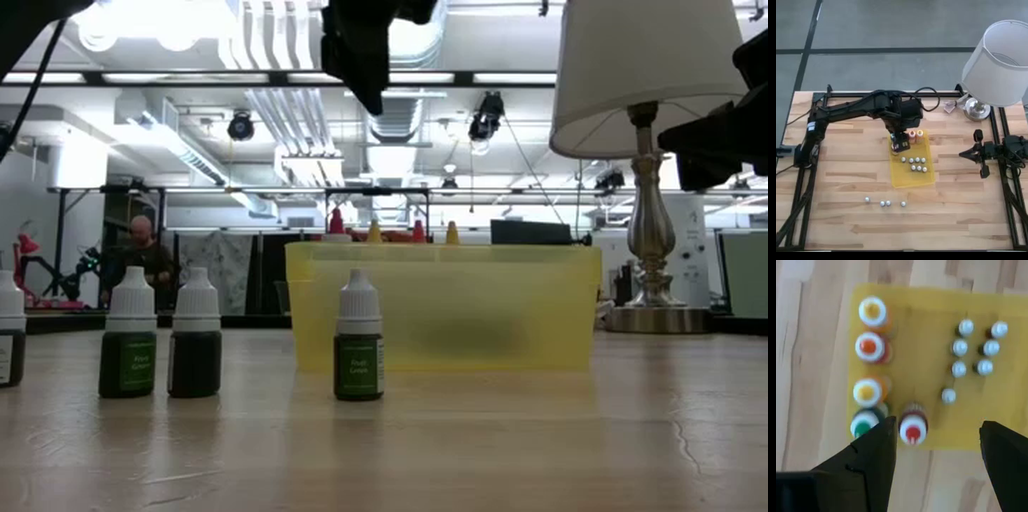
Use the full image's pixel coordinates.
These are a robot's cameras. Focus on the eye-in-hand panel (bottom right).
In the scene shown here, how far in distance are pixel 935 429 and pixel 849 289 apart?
232mm

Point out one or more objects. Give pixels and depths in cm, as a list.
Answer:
- food coloring bottles (870, 347): 22.4 cm

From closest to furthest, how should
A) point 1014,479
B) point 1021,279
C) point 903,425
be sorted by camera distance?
1. point 1014,479
2. point 903,425
3. point 1021,279

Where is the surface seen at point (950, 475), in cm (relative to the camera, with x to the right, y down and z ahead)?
(7.4, 13.5, 33.5)

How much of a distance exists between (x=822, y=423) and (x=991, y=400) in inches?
9.80

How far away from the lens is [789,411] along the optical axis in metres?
0.339

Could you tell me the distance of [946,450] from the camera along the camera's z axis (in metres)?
0.332

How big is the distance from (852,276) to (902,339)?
110mm

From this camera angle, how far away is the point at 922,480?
338 millimetres

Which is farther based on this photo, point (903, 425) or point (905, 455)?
point (905, 455)

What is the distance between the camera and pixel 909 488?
0.340m

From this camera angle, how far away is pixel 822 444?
340mm

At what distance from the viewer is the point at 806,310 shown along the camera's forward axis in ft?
1.066

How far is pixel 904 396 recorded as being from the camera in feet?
1.075

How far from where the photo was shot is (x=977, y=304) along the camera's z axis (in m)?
0.312

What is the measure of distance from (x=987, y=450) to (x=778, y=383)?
323mm

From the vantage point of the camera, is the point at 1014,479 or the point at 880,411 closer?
the point at 1014,479

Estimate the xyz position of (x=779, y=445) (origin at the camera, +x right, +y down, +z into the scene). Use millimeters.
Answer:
(-179, 88, 344)
